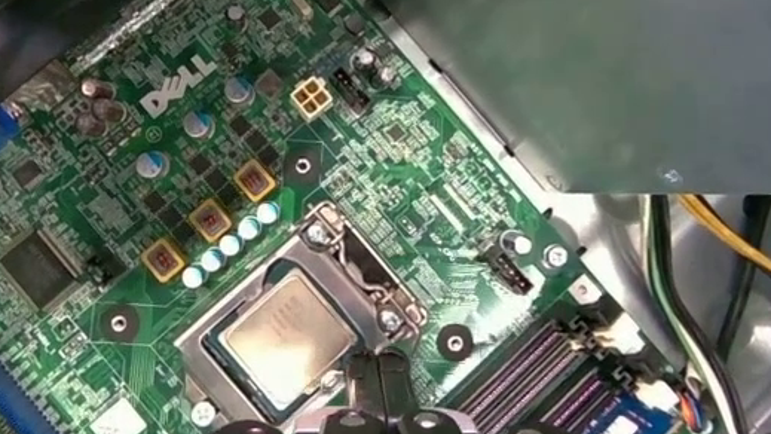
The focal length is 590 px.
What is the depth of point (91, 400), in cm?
18.0
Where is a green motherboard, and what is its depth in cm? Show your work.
Pixel: (245, 100)
Edge pixels: (42, 413), (432, 89)
Size in pixels = √((432 − 42)² + (413 − 89)²) = 507 px
Physical size ≈ 15.9 cm
Distance from the camera = focal length × physical size / size in pixels = 590 × 15.9 / 507 = 18.5 cm
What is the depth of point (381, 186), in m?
0.19
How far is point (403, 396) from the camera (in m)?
0.13
